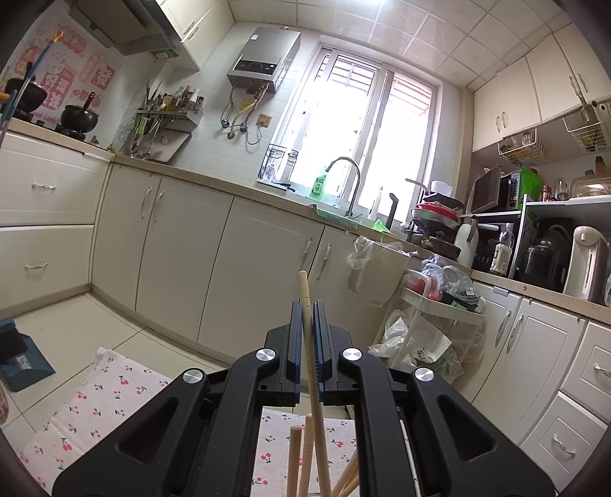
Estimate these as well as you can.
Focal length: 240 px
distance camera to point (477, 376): 64.6 centimetres
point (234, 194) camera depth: 88.1 centimetres
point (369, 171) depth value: 153.3 centimetres
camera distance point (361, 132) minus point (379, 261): 74.9 centimetres
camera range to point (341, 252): 88.8 centimetres
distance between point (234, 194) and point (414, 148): 138.8 centimetres
